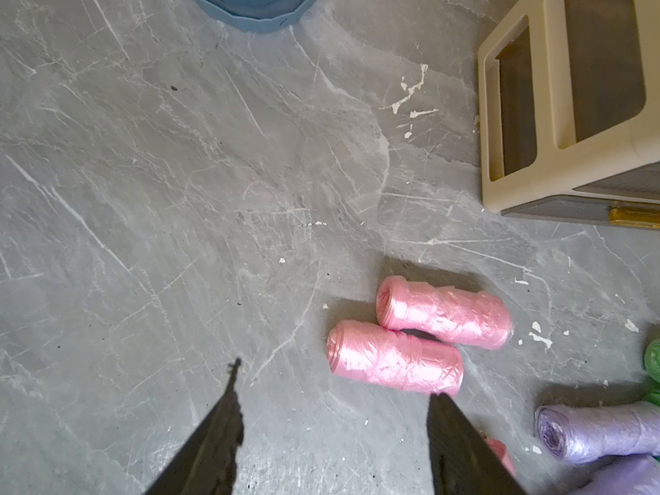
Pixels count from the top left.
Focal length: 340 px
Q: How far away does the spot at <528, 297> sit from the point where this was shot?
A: 0.310 meters.
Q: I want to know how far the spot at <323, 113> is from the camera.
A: 0.295 meters.
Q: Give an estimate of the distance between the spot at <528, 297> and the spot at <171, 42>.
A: 0.378 meters.
